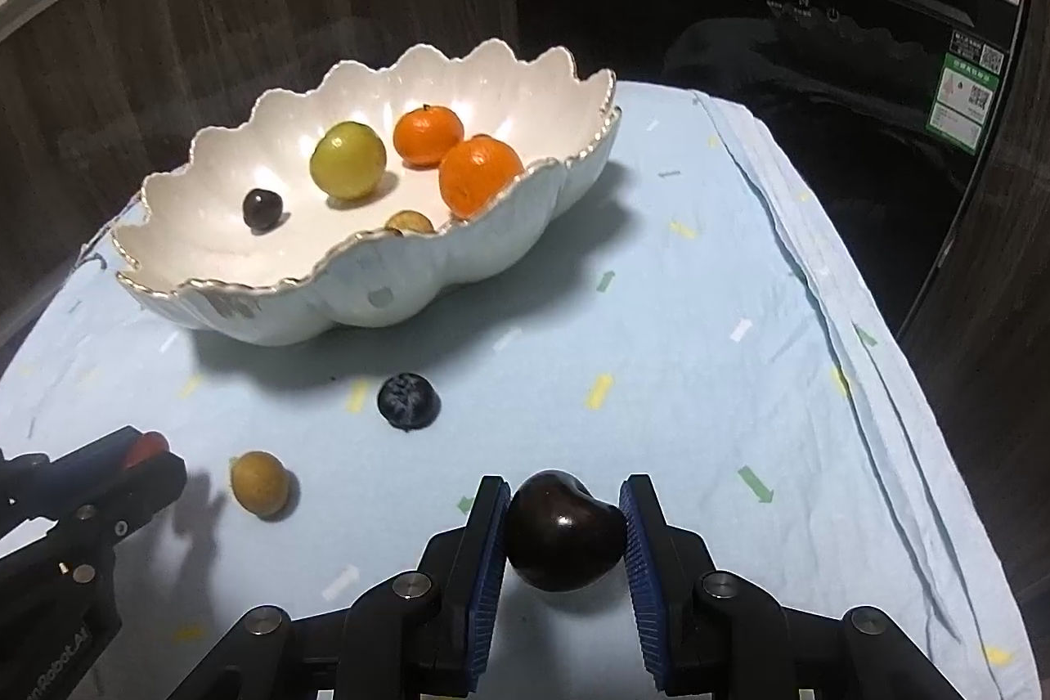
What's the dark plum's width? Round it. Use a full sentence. To grasp the dark plum, the gripper must open about 3 centimetres.
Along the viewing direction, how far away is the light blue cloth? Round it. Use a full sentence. The z-distance from the camera to the light blue cloth is 19 centimetres.
